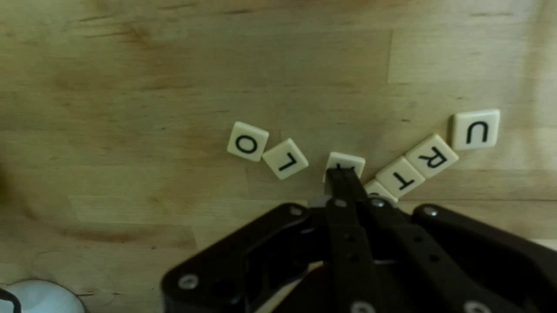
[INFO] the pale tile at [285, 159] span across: 0.019 meters
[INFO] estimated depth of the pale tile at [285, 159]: 0.171 meters
